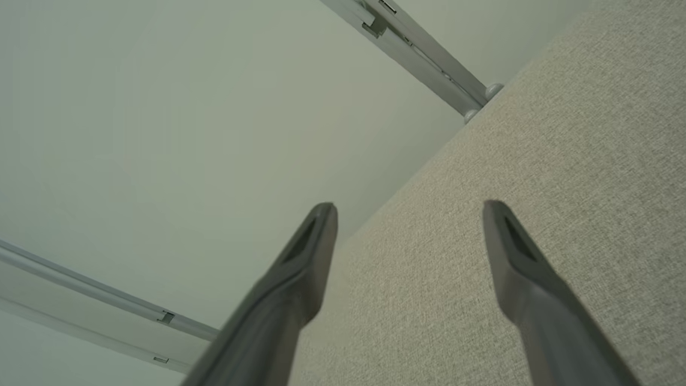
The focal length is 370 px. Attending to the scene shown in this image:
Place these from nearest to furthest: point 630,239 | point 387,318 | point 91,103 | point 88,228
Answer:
1. point 630,239
2. point 387,318
3. point 91,103
4. point 88,228

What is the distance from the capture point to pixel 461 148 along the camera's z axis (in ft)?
1.201

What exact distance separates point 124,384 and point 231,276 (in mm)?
306

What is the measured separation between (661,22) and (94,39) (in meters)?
0.746

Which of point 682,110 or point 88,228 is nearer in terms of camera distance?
point 682,110

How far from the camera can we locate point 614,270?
0.539 feet

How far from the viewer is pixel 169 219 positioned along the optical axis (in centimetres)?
82.7

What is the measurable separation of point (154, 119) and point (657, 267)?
0.750 metres

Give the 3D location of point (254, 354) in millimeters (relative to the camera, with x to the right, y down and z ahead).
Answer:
(-16, 29, 70)

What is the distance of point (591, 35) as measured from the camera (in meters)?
0.275

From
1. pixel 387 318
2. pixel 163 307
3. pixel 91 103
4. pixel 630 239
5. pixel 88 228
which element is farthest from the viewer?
pixel 163 307

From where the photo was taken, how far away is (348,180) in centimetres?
74.6

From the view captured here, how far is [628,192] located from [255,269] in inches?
32.28

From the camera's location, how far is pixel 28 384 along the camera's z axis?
2.560ft

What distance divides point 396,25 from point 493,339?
0.521 meters

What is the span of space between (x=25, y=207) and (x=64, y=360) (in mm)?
329

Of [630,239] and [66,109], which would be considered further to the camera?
[66,109]

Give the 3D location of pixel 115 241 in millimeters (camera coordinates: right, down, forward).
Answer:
(-490, 105, 870)

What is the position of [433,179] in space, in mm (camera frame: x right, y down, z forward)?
(96, -14, 380)

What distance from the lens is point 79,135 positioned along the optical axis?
28.65 inches

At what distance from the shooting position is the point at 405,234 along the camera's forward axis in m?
0.361

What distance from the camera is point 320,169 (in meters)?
0.736

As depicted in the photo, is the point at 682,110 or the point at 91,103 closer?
the point at 682,110
